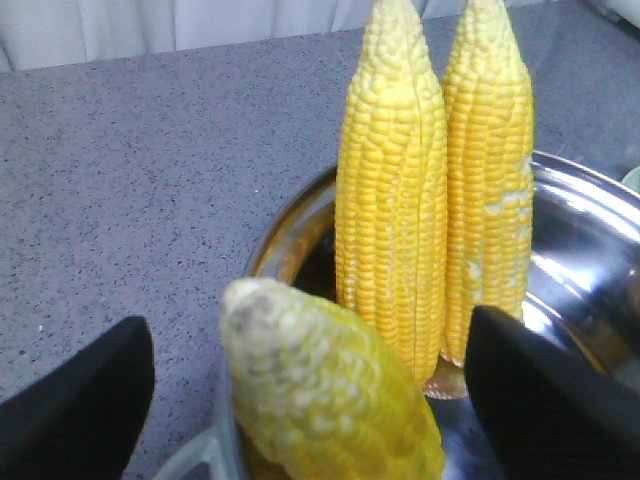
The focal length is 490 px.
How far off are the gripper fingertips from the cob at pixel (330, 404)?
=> 0.019 m
